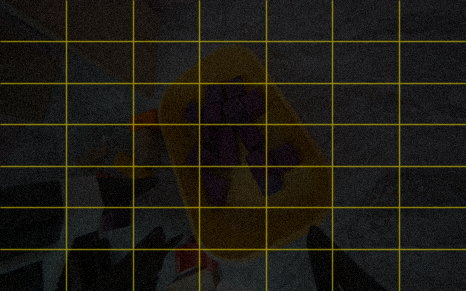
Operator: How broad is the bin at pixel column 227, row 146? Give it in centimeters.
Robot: 16 cm.
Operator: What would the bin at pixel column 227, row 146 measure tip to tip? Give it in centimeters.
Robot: 25 cm.
